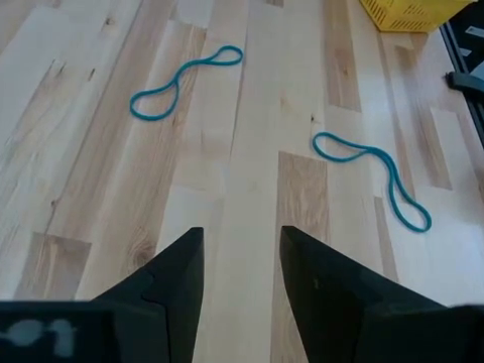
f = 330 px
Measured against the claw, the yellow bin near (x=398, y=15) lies right.
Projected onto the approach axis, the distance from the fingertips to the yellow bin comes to 353 mm.
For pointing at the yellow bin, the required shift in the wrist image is up.
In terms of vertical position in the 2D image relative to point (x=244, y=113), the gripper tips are further down.
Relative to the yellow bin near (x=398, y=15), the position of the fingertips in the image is lower.
